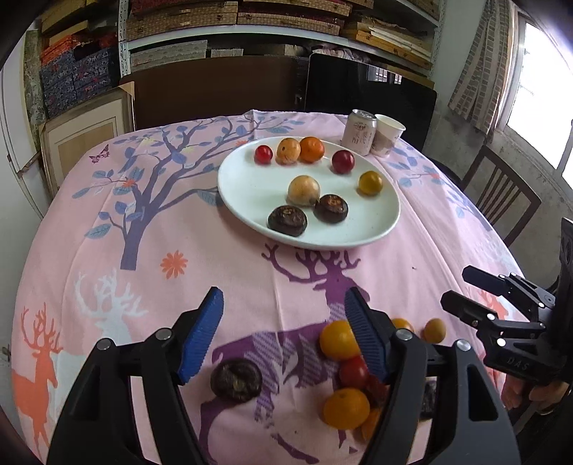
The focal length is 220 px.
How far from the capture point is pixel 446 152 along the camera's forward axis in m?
1.212

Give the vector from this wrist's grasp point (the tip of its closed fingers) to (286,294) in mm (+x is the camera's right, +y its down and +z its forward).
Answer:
(3, 22, 79)

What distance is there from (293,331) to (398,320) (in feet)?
0.313

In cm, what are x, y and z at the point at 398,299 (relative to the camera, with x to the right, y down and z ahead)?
(12.8, 7.1, 21.6)

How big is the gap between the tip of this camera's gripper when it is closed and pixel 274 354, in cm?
8.0

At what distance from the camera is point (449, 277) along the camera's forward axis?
23.9 cm

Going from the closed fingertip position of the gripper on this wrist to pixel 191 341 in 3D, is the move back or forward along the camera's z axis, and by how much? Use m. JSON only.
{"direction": "back", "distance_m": 0.058}

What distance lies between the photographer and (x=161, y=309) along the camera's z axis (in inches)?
7.13

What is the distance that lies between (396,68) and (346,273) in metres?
1.392

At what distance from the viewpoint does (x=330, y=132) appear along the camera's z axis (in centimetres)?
48.8

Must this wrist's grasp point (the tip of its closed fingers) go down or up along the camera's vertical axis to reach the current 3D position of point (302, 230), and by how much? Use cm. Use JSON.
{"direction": "up", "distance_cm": 4.0}

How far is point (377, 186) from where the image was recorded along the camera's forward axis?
0.309 meters

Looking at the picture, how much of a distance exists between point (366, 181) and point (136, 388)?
38.5 centimetres

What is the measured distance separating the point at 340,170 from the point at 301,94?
0.903 m

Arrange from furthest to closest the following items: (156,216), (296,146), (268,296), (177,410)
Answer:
1. (296,146)
2. (156,216)
3. (268,296)
4. (177,410)

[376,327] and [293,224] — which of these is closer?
[376,327]

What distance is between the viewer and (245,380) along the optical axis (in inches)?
5.43

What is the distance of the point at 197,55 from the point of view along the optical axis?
73.6 centimetres

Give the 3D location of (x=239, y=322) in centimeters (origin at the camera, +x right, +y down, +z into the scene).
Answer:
(-4.0, 7.8, 18.6)

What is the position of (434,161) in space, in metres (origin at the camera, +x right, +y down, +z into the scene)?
(1.084, -0.538, 1.246)

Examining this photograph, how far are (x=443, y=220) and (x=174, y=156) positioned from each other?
502mm

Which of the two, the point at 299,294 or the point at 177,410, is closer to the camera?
the point at 177,410

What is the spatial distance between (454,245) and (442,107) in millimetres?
1521

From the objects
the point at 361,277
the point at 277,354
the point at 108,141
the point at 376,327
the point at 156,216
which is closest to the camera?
the point at 376,327

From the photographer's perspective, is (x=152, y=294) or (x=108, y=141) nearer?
(x=152, y=294)

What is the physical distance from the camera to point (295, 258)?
0.238 m

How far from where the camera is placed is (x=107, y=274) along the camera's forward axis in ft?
0.627
